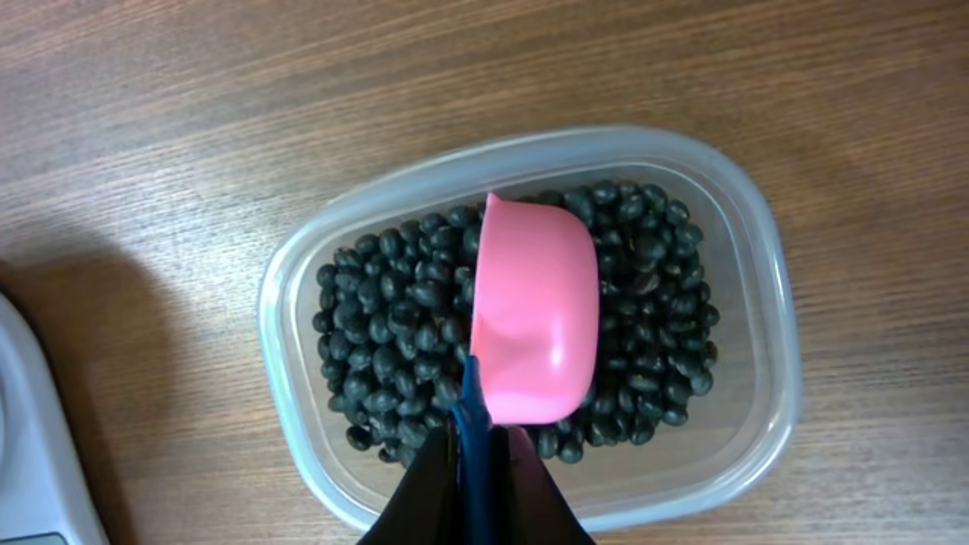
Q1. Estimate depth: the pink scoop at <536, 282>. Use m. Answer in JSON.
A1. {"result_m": 0.134}

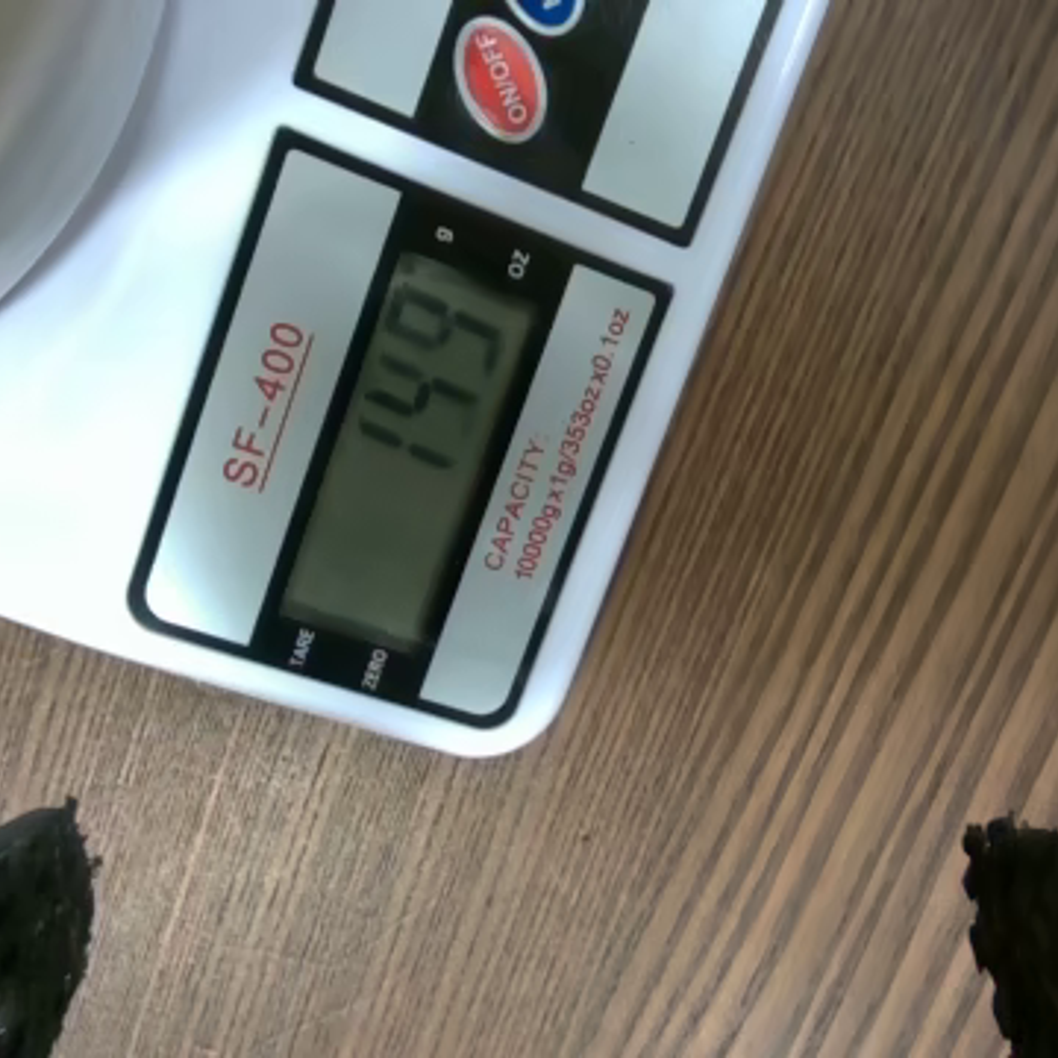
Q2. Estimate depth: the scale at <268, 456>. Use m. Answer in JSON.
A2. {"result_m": 0.127}

